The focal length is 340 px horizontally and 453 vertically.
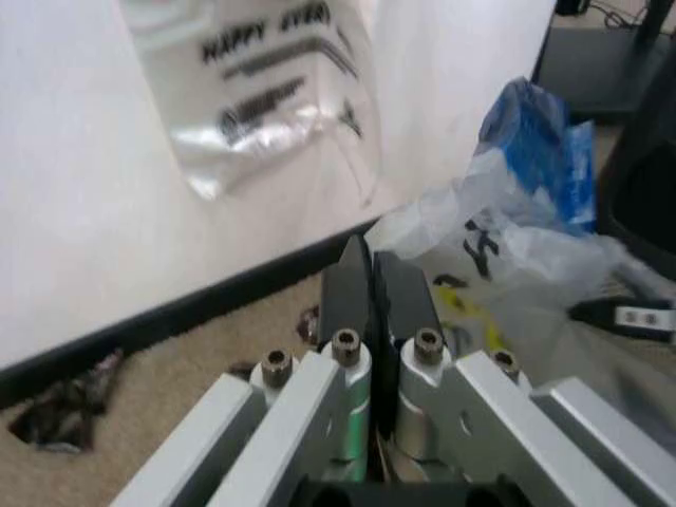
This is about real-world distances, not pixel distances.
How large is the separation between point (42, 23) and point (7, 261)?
0.640 feet

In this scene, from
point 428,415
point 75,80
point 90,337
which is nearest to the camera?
point 428,415

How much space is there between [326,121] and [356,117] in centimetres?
9.4

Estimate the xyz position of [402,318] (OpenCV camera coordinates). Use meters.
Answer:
(0.018, 0.013, 0.096)

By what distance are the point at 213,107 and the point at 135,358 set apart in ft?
0.984

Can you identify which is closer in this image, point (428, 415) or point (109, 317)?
point (428, 415)

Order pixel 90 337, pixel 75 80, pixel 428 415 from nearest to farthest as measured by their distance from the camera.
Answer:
pixel 428 415 < pixel 75 80 < pixel 90 337

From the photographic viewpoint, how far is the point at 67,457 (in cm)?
40.5

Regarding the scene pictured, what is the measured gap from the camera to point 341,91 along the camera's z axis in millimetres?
378

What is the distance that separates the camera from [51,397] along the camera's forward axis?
0.435 meters

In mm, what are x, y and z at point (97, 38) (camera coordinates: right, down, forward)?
(-215, -147, 301)

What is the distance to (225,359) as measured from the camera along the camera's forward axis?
49.5cm

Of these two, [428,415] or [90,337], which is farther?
[90,337]

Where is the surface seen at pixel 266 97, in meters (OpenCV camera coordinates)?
(-0.084, -0.141, 0.401)

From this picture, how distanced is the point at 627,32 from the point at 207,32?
151.2 cm

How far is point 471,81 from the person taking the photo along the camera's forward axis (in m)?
0.554

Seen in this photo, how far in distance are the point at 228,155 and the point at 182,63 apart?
0.291ft

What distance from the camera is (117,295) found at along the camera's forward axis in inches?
17.13

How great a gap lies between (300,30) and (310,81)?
0.049m

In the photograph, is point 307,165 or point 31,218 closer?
point 31,218

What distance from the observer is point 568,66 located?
1.026m

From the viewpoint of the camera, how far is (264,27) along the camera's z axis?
35.8cm

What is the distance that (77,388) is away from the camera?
444 millimetres
